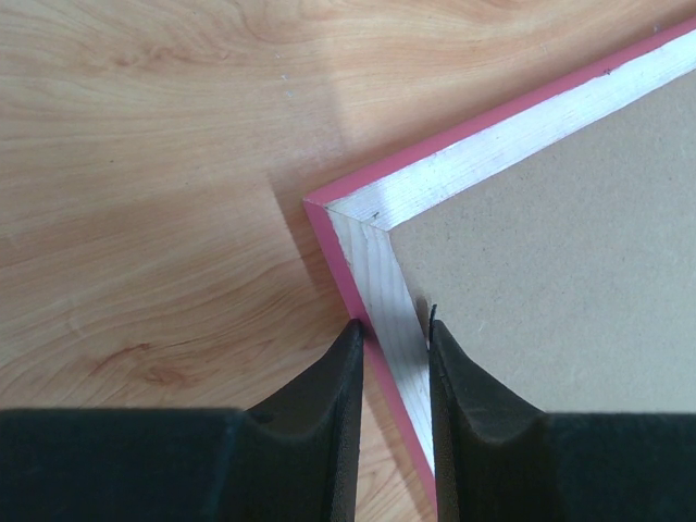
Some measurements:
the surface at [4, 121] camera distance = 10.7 centimetres
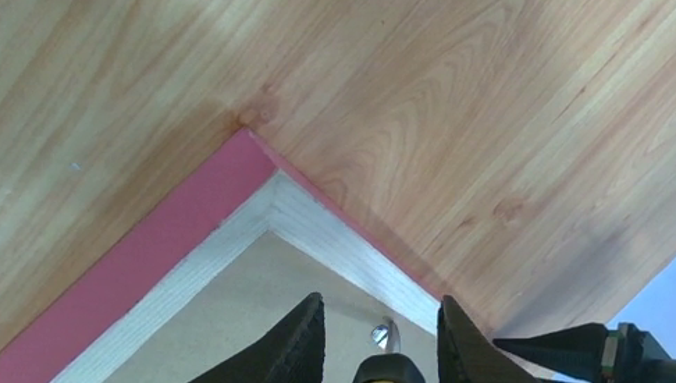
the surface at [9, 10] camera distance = 11.5 centimetres
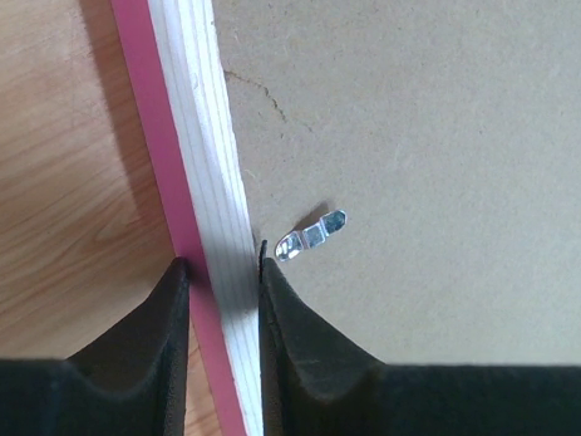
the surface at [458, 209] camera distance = 21.3 centimetres
